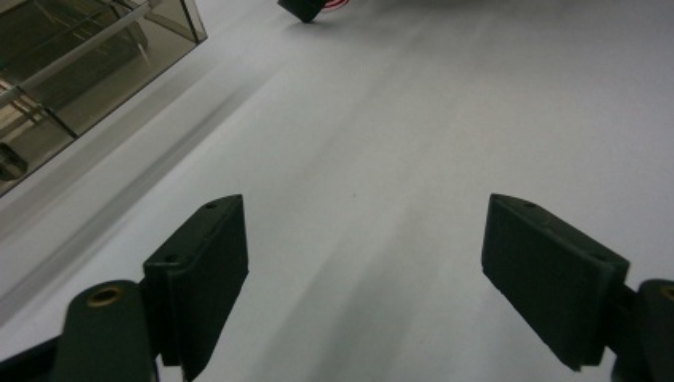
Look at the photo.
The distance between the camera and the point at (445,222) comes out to 15.0 centimetres.
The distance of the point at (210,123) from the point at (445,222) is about 13.4 centimetres.
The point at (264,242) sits 14.9 centimetres from the camera.
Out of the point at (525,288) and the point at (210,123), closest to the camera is the point at (525,288).
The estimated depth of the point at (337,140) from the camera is 17.8 centimetres.
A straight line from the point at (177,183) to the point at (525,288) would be 15.4 centimetres long.
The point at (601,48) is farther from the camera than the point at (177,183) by 4.1 centimetres.
